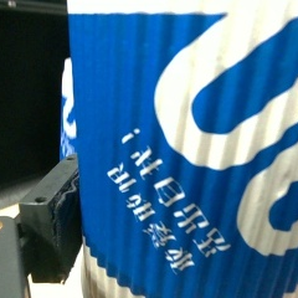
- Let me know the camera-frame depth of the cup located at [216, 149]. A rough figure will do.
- About 4 cm.
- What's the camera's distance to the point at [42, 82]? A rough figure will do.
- About 131 cm.
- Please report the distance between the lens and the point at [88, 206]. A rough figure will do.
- About 6 cm.
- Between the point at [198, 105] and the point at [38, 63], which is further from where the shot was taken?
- The point at [38, 63].
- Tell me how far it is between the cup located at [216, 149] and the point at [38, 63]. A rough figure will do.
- About 138 cm.
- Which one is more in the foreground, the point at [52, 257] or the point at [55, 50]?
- The point at [52, 257].
